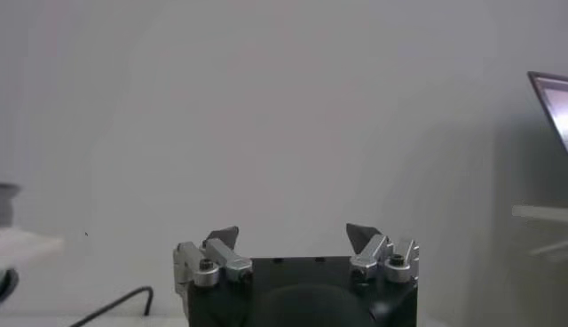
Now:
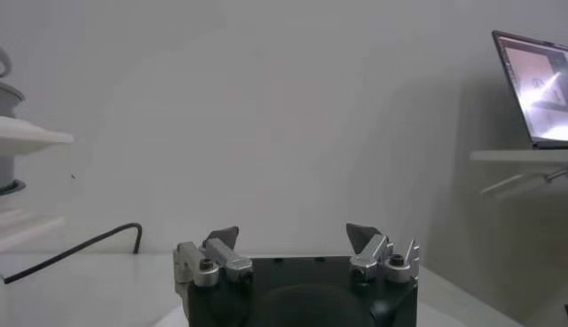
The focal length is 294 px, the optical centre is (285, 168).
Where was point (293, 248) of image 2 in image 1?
hidden
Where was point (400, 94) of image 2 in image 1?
[429, 144]
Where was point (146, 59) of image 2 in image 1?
[165, 115]
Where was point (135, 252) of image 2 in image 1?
[145, 314]
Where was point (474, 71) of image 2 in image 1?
[510, 116]
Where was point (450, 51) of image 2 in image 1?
[482, 96]
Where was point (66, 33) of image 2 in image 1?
[90, 93]
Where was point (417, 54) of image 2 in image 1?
[446, 101]
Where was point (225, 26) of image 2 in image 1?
[244, 80]
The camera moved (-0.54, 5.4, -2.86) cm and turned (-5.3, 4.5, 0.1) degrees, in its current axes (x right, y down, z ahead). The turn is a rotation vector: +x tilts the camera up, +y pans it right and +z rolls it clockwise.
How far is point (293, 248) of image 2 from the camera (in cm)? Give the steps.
Match in image 1: hidden, so can't triangulate
Estimated depth ≈ 57.8 cm
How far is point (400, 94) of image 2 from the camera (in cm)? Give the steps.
Match in image 1: (429, 144)
Lens distortion: small
Without the rotation = (429, 144) rotated by (5.3, -4.5, -0.1) degrees = (403, 117)
Disparity in y = 117 − 94 = 23 px
Pixels from centre = 117 − 168 = -51 px
Depth = (focal length × move down − pixels from centre × move ahead) ÷ disparity = (294 × 5.4 − (-51) × (-2.86)) ÷ 23 = (1587.6 − 145.86) ÷ 23 = 1441.74 ÷ 23 = 62.7 cm
